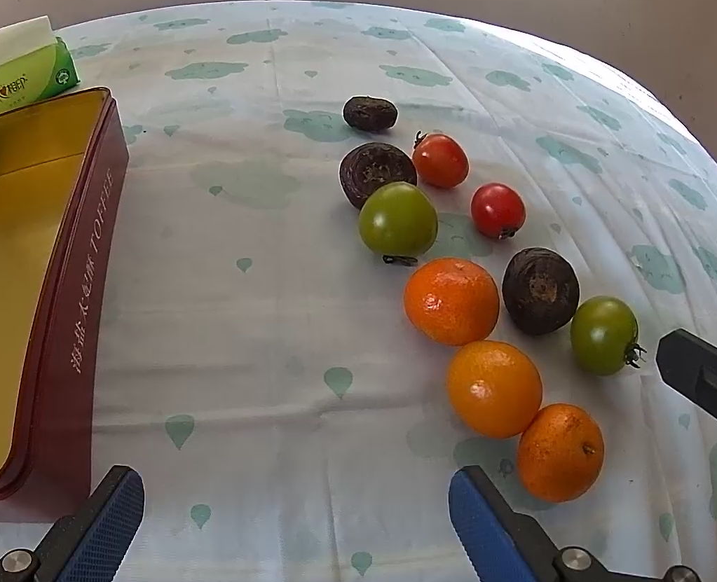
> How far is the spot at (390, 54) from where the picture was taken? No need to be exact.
Approximately 40 cm
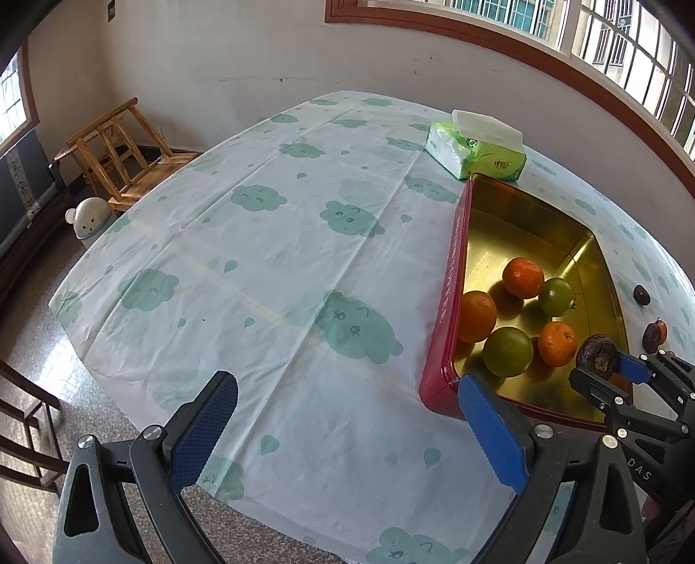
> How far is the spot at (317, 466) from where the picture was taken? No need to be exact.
Approximately 13 cm
